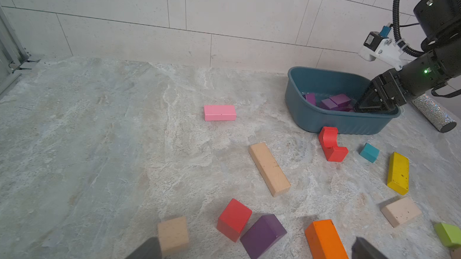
Q1. Which direction, left or right, aligns the end effector with the yellow block near (398, 178)?
A1. Going by the photo, right.

Q2. Which horizontal and vertical shift centers the end effector on the green block near (452, 239)?
A2. Go 0.282 meters right and 0.179 meters down.

Q3. How much further along its pointing direction must the tool tip go to reach the level of the purple brick near (266, 232)?
A3. About 0.091 meters.

Q4. What's the depth to the yellow block near (398, 178)?
A4. About 0.351 meters.

Q5. camera to the green block near (452, 239) distance pls
A5. 0.288 meters.

